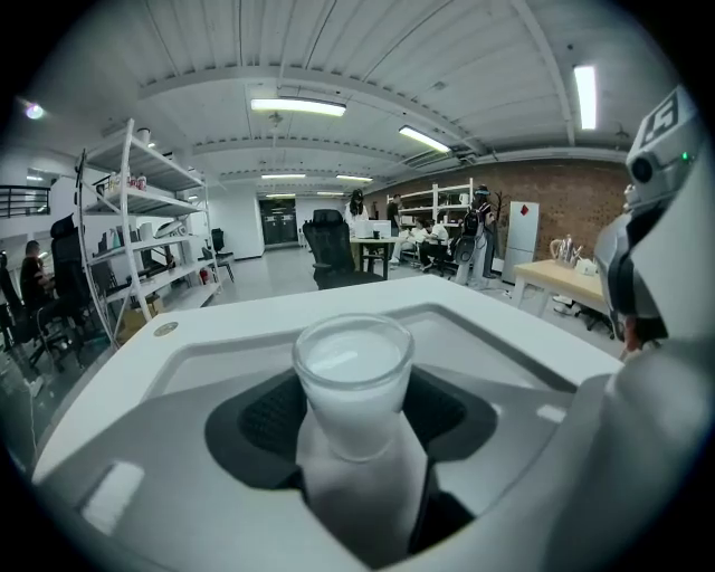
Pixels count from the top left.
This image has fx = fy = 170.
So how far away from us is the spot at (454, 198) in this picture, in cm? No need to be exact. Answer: Roughly 269 cm
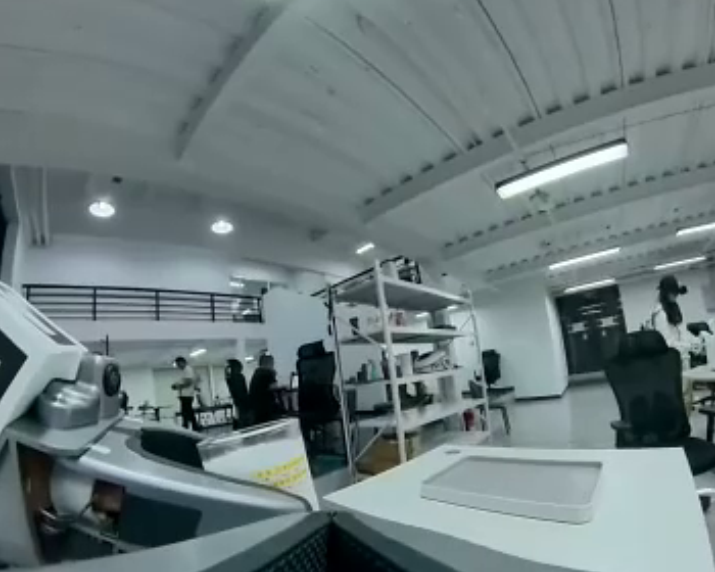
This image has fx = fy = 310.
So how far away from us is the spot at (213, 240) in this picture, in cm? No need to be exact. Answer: Roughly 584 cm
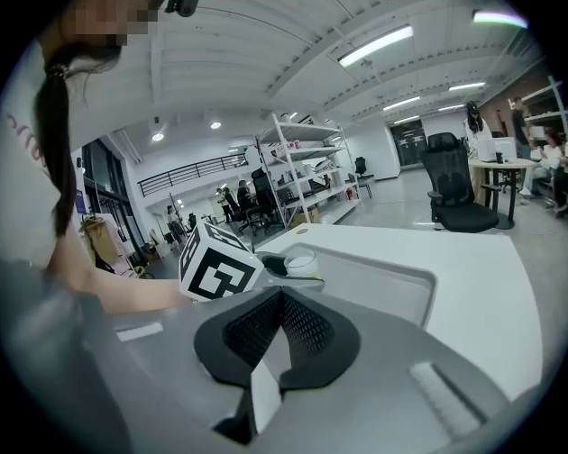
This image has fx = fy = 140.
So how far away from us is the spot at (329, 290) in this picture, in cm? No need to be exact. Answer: Roughly 17 cm
